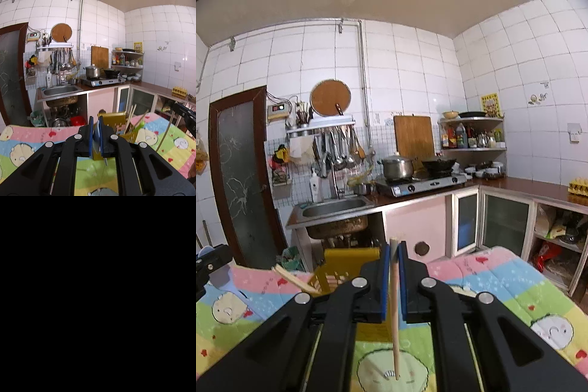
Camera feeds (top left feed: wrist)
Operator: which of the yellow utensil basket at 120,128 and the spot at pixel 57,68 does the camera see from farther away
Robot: spot at pixel 57,68
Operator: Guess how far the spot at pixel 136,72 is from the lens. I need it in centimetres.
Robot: 207
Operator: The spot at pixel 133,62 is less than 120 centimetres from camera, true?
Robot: no
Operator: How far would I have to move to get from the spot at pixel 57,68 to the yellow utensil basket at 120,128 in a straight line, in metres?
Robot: 1.08
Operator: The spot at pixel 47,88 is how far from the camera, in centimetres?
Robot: 123
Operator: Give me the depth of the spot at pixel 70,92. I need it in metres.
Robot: 1.07
